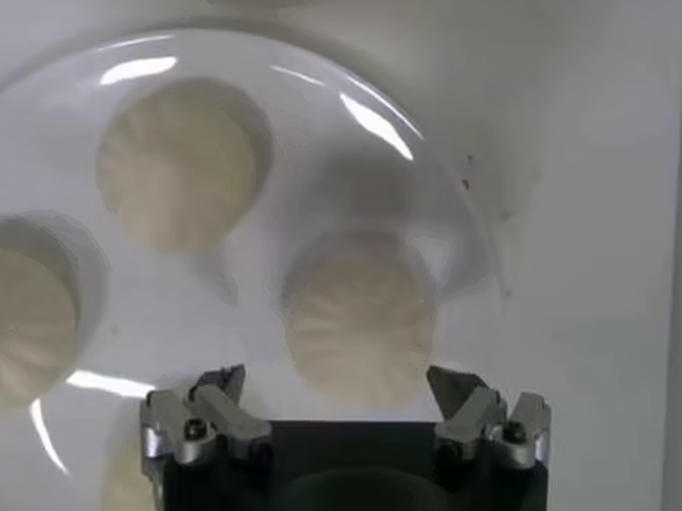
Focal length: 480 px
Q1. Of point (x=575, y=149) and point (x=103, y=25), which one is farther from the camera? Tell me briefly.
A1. Of the two, point (x=103, y=25) and point (x=575, y=149), the farther is point (x=575, y=149).

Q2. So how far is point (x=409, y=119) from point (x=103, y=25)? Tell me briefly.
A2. A string stretched from point (x=409, y=119) to point (x=103, y=25) would measure 17.8 cm.

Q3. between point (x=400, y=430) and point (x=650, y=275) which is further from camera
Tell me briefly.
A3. Of point (x=400, y=430) and point (x=650, y=275), the one sitting further away is point (x=650, y=275).

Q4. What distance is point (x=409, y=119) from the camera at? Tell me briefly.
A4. The camera is separated from point (x=409, y=119) by 28.4 cm.

